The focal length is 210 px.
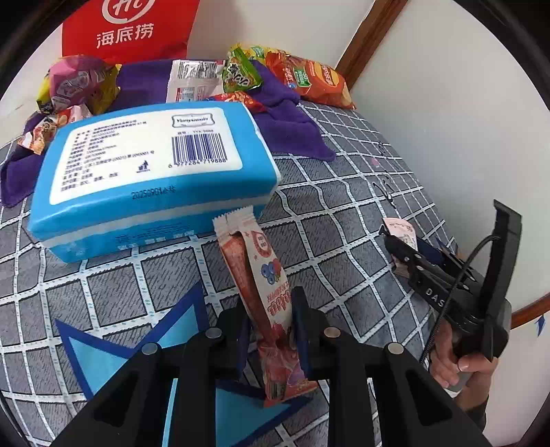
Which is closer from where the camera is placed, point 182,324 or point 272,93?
point 182,324

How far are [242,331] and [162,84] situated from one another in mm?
322

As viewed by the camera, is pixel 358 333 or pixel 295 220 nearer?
pixel 358 333

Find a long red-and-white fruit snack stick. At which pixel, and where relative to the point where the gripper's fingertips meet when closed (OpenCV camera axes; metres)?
[261, 275], offset (-0.004, -0.019, -0.042)

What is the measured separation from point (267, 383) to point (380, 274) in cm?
14.4

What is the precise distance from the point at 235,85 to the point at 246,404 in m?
0.335

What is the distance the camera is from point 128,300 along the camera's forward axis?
106 mm

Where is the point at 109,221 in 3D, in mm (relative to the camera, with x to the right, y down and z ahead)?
(-86, -9, 88)

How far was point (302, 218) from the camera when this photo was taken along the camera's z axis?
18.2 cm

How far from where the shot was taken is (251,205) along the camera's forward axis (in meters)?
0.133

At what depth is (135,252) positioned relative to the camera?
118 millimetres

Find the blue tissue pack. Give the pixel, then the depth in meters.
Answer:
[151,172], 0.090 meters

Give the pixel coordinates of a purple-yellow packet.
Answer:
(79, 83)

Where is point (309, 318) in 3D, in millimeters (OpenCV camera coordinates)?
(16, 34, 85)

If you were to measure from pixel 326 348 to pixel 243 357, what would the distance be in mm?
31

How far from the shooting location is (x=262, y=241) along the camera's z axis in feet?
0.300

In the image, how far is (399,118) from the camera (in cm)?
42.3

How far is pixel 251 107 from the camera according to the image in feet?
0.704

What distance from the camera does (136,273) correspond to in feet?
0.375

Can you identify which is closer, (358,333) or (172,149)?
(172,149)

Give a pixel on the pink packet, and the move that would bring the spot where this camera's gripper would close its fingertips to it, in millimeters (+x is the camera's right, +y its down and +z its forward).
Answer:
(400,230), offset (154, -44, 86)
